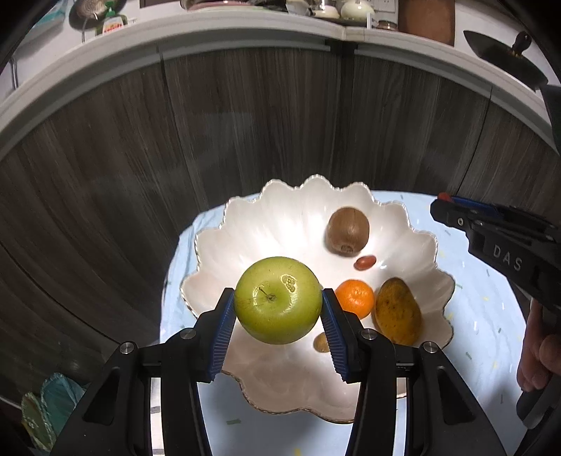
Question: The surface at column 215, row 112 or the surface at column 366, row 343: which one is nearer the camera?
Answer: surface at column 366, row 343

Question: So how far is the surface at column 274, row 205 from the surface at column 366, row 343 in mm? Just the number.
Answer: 234

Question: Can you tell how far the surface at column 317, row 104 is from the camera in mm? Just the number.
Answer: 459

